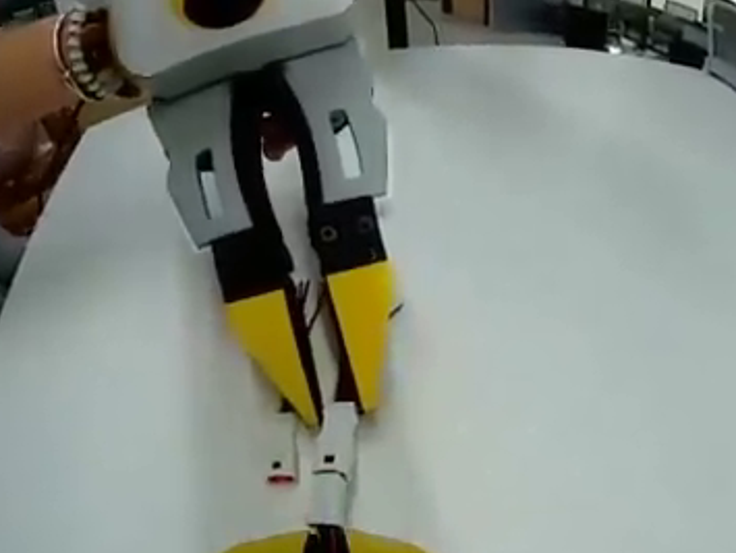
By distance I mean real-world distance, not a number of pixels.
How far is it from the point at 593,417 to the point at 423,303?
0.305 ft

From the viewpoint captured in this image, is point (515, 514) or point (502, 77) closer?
point (515, 514)

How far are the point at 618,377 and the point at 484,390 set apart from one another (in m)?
0.065

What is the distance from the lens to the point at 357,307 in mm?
145

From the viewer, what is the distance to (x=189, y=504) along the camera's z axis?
0.134 metres

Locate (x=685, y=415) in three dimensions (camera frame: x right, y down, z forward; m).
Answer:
(0.144, 0.054, 0.151)

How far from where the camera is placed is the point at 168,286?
0.224m

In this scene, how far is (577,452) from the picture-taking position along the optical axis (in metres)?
0.144

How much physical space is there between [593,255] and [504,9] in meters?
4.892

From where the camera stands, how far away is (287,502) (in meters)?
0.136

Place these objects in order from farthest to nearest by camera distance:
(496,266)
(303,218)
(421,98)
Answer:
1. (421,98)
2. (303,218)
3. (496,266)

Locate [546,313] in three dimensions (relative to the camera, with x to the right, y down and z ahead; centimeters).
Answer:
(8.5, 1.5, 19.7)

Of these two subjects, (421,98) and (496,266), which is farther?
(421,98)

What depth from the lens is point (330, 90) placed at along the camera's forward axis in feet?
0.478

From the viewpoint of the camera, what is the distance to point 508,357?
0.588 feet

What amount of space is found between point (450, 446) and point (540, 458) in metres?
0.035

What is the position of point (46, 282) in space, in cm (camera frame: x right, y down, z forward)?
(-21.5, -0.4, 23.8)

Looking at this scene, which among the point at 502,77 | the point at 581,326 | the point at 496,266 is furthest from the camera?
the point at 502,77

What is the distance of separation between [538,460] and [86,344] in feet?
0.728

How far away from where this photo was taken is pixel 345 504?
12.4 cm

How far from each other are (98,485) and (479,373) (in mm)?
165

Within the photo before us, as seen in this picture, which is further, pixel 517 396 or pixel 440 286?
pixel 440 286

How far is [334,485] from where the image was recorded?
125 mm
